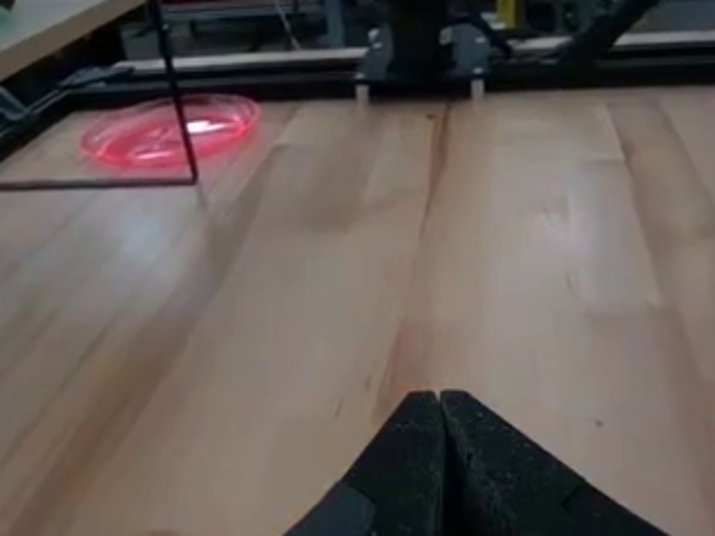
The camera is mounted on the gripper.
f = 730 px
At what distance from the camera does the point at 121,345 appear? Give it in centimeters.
38.4
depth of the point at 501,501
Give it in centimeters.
6.9
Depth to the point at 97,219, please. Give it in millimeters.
527
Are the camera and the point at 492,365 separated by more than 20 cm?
Yes
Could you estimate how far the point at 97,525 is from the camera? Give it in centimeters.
27.3
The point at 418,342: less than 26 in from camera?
Yes
